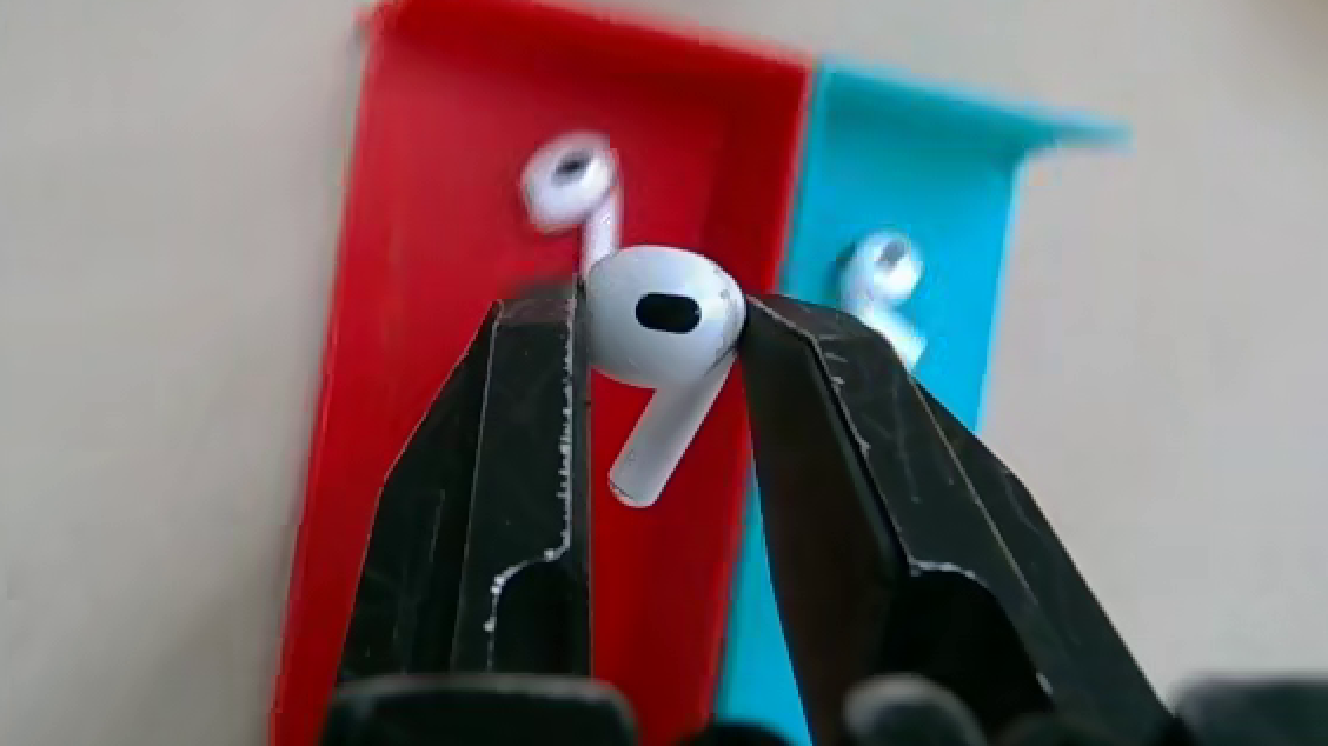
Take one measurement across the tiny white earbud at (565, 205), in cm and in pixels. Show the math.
True size ~ 1.7 cm
Edge pixels: (527, 214), (619, 193)
Size in the image = sqrt((619 - 527)**2 + (214 - 193)**2) = 94 px
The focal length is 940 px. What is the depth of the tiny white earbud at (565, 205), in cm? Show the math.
Distance from the camera = focal length * true size / size in the image = 940 * 1.7 / 94 = 17.0 cm
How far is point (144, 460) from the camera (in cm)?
16.0
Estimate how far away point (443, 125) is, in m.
0.170
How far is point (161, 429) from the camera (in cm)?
16.0
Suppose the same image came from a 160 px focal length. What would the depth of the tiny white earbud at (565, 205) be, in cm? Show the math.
Distance from the camera = focal length * true size / size in the image = 160 * 1.7 / 94 = 2.9 cm
